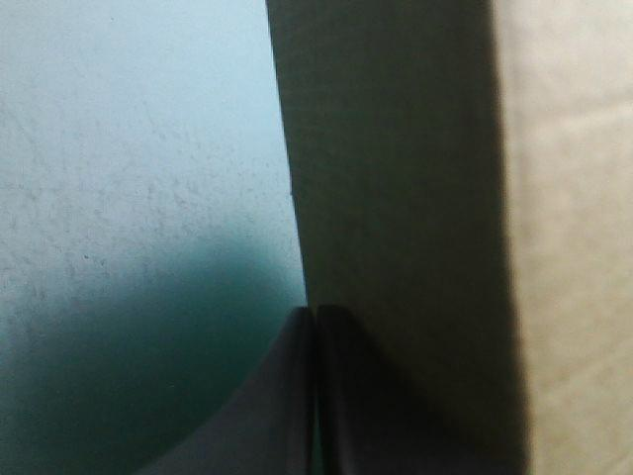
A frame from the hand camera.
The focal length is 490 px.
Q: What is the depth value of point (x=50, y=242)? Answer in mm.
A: 297 millimetres
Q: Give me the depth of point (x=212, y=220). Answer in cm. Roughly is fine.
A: 37 centimetres
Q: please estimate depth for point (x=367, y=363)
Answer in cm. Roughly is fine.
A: 9 centimetres
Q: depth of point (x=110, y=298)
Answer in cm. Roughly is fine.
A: 31 centimetres
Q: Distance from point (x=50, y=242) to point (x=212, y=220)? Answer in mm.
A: 112 millimetres
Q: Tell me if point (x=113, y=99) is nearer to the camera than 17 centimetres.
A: no
